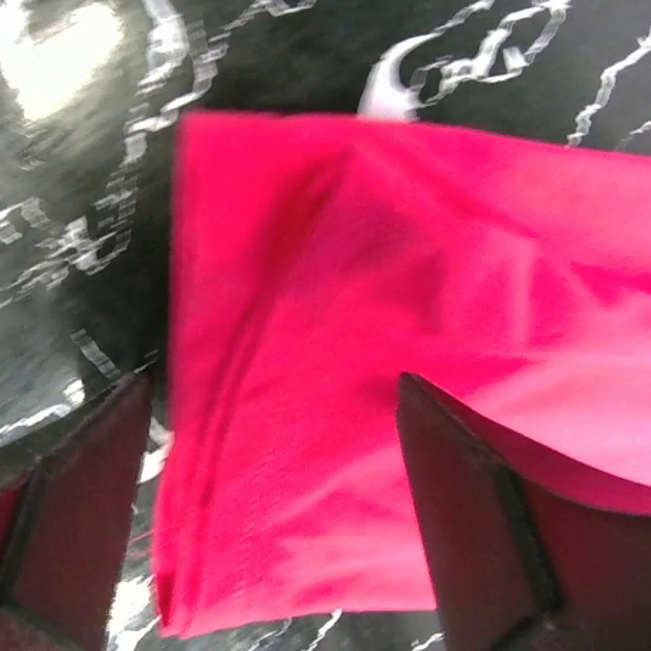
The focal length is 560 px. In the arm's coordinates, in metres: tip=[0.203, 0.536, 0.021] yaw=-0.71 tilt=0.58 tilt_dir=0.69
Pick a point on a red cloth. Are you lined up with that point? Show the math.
Red cloth: pixel (549, 281)
Spot straight below the gripper: (270, 386)
Gap right in the image: about 0.069 m
Gap up in the image: about 0.028 m
Image right, in the arm's axes = (cos(yaw), sin(yaw)) = (cos(-0.71), sin(-0.71)) = (0.758, -0.652)
Image up, in the arm's axes = (-sin(yaw), cos(yaw)) = (0.652, 0.758)
Move = gap right * image right + gap up * image up = 0.069 * (0.758, -0.652) + 0.028 * (0.652, 0.758) = (0.071, -0.024) m
New position = tip + move = (0.203, 0.536) + (0.071, -0.024) = (0.274, 0.512) m
Distance to move = sqrt(0.071^2 + (-0.024)^2) = 0.075 m
Lined up (within 0.02 m)? 0.075 >= 0.02, so no
